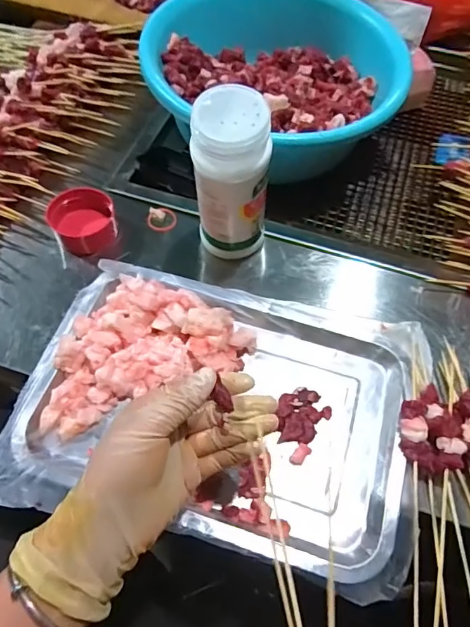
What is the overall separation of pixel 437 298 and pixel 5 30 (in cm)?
66.2

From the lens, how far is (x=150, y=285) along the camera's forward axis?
42.8 centimetres

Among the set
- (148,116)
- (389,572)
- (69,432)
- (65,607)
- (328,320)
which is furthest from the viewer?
(148,116)

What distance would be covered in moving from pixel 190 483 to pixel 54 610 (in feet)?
0.34

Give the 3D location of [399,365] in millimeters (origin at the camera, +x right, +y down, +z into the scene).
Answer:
(145, 46, 404)

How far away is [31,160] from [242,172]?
276 mm

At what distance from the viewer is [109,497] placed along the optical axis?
248 mm

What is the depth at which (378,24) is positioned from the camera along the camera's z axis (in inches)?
20.73

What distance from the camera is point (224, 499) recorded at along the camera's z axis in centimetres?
35.1

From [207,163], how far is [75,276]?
185 mm

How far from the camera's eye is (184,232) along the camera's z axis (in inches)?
19.54

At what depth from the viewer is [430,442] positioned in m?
0.35

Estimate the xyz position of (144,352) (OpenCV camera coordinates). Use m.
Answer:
(-0.078, 0.034, 0.398)

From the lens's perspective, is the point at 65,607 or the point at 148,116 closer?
the point at 65,607

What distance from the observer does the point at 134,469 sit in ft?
0.84

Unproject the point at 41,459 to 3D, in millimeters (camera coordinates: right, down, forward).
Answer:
(-152, 114, 355)

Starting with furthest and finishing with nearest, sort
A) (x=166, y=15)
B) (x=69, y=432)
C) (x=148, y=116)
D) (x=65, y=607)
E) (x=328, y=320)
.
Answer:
1. (x=148, y=116)
2. (x=166, y=15)
3. (x=328, y=320)
4. (x=69, y=432)
5. (x=65, y=607)

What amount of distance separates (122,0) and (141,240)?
403 millimetres

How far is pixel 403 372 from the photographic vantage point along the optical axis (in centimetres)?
40.0

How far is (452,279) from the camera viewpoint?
46.6 centimetres

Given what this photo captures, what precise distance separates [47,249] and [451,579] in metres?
0.47

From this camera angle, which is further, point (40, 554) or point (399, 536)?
point (399, 536)

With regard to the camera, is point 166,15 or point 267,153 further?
point 166,15
